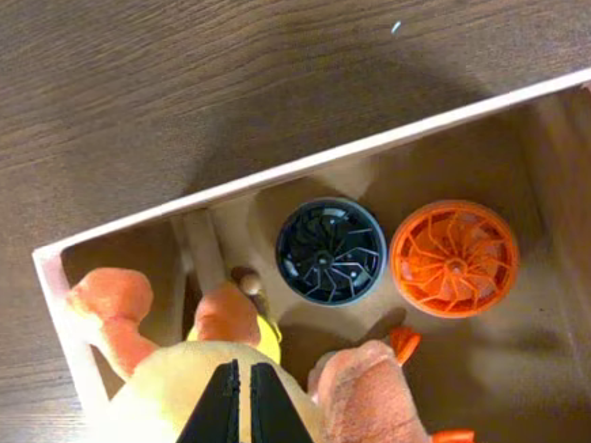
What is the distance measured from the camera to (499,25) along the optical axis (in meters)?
0.203

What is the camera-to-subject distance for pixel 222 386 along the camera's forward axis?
0.257 feet

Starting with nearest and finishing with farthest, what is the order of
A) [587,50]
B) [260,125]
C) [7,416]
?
[587,50], [260,125], [7,416]

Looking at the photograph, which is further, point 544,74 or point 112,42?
point 112,42

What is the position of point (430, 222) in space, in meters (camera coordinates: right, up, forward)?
(0.057, 0.000, 0.196)

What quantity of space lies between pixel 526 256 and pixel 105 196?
0.762 ft

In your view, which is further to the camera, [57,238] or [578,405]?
[57,238]

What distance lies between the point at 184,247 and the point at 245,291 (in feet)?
0.144

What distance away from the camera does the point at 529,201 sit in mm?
209

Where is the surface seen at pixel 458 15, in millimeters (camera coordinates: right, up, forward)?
(72, 92, 206)

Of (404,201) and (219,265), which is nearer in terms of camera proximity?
(404,201)

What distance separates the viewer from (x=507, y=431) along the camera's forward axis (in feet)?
0.735

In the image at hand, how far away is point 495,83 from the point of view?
8.13 inches

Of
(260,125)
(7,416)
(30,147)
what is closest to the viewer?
(260,125)

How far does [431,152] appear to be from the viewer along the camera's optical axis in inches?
8.52

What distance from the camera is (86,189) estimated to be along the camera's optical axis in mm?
269

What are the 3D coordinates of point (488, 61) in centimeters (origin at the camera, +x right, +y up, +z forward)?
(8.5, 7.1, 20.6)

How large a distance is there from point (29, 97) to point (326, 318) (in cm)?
23.3

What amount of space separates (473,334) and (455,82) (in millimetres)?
120

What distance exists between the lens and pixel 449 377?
0.746 feet

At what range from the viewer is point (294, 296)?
0.242m

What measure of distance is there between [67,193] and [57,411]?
16.0 cm

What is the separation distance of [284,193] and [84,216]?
135 millimetres
